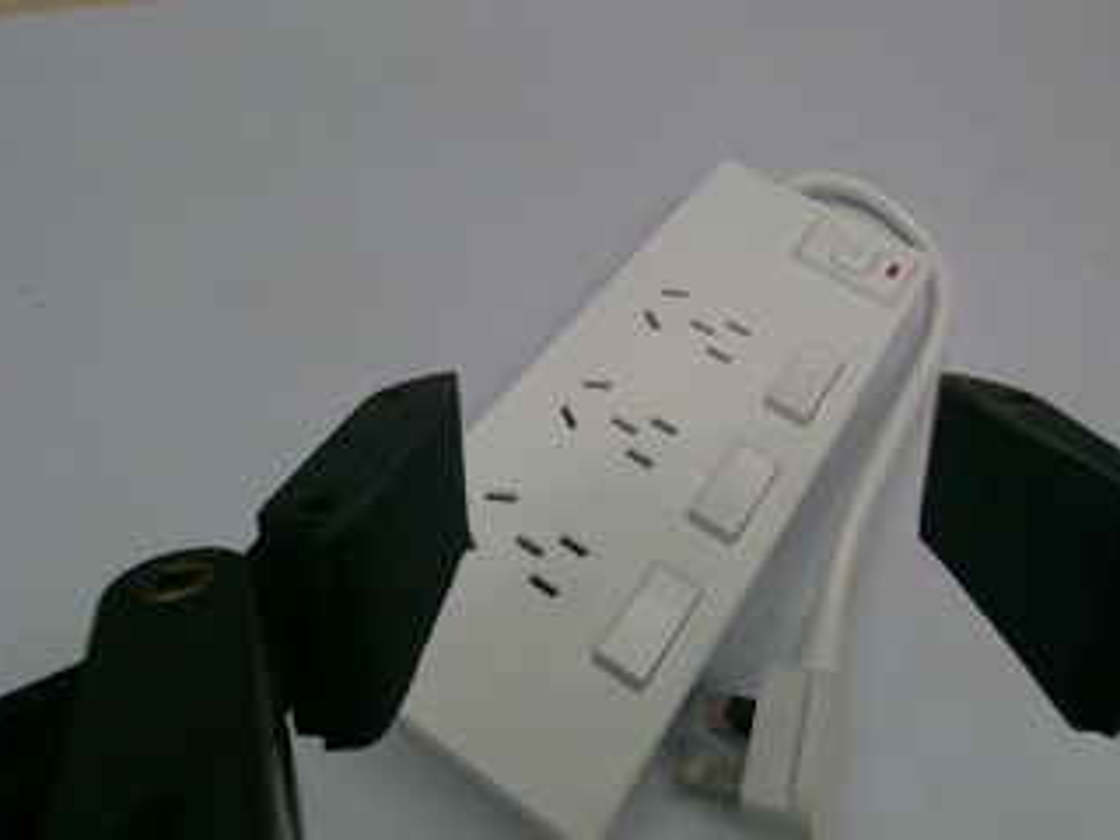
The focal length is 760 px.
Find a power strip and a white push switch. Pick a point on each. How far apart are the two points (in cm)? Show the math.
Power strip: at (649, 446), depth ≈ 21.0 cm
White push switch: at (792, 397), depth ≈ 22.1 cm
Gap in the image plane ≈ 4.4 cm
Depth gap = 22.1 − 21.0 = 1.1 cm
Distance = √(gap in the image plane² + depth gap²) = √(4.4² + 1.1²) = 4.5 cm
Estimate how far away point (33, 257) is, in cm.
25.2
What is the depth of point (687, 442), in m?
0.212
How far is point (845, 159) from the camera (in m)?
0.318
